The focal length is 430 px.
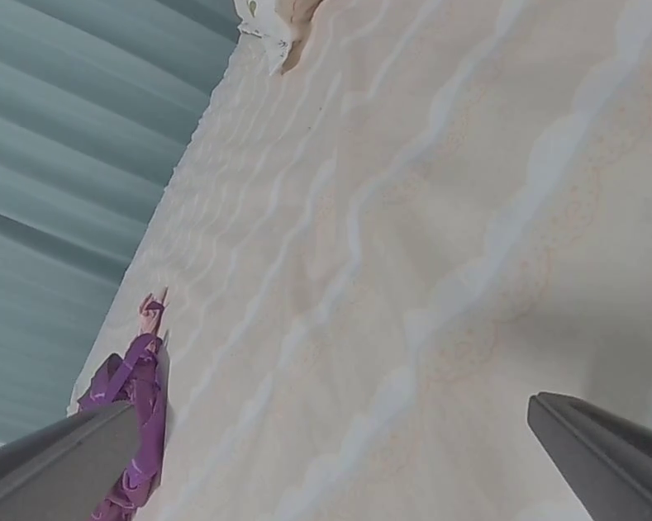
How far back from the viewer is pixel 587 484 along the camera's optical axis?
0.232 feet

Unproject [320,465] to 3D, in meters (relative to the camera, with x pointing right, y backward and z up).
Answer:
(-0.002, -0.189, -0.094)

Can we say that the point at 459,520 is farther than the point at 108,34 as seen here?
No

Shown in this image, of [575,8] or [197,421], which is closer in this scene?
[575,8]

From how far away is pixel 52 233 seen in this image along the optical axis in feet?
5.216

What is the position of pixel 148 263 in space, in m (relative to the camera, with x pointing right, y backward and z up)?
(-0.391, -0.907, -0.014)

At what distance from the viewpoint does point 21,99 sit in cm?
125.8

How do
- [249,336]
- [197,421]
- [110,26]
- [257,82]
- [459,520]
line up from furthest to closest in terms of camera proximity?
[110,26] → [257,82] → [197,421] → [249,336] → [459,520]

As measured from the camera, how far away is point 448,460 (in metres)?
0.133

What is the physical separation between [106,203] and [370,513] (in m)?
1.706

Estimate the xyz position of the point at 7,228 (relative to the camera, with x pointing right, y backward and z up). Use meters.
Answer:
(-1.320, -1.519, 0.093)

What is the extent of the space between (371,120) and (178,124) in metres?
1.410

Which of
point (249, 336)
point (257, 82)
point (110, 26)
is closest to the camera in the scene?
point (249, 336)

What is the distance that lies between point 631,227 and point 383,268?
110 mm

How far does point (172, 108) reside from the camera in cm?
143.1

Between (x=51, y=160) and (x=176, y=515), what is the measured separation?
1.547 m

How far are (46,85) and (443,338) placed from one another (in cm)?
163.7

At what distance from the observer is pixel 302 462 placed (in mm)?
202

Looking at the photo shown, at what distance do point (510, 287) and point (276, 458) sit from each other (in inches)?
6.14

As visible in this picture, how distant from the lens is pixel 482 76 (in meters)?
0.175

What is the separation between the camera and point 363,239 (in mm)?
217

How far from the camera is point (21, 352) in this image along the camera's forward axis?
190.8 centimetres

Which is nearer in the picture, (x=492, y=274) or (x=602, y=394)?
(x=602, y=394)
